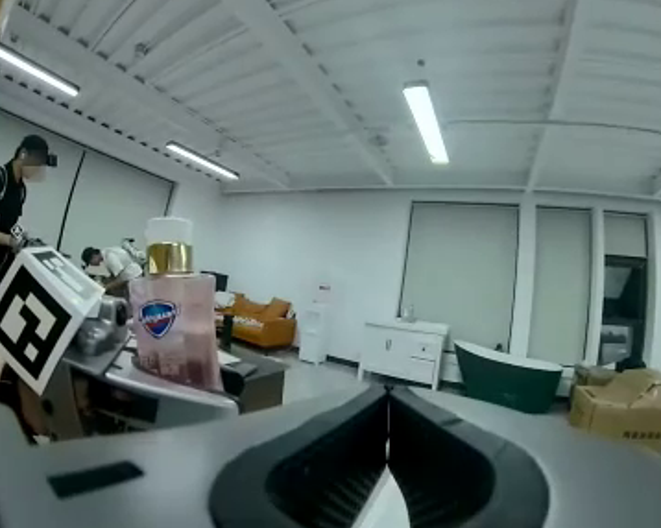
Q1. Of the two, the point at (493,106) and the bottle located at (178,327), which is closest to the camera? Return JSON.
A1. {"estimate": "bottle located at (178,327)"}

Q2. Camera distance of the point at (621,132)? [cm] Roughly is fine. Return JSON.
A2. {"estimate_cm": 151}

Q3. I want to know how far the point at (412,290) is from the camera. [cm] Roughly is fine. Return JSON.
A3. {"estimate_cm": 370}

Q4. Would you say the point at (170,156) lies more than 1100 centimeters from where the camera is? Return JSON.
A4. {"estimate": false}

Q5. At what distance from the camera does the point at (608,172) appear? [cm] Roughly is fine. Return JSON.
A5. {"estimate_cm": 213}

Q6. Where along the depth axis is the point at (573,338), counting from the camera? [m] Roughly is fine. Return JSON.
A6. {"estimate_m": 2.57}

